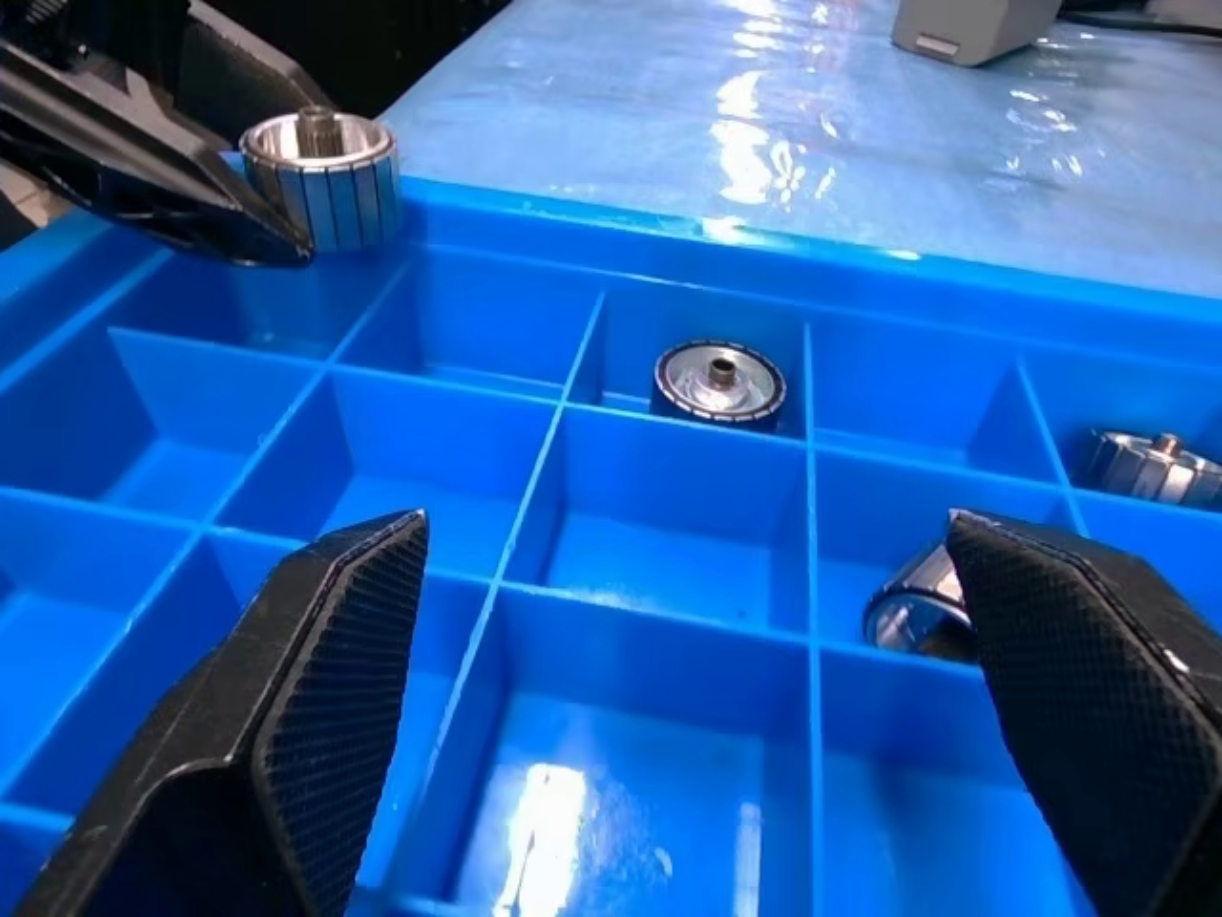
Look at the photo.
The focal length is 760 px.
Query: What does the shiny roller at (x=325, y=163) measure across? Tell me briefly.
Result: Probably around 1.2 inches.
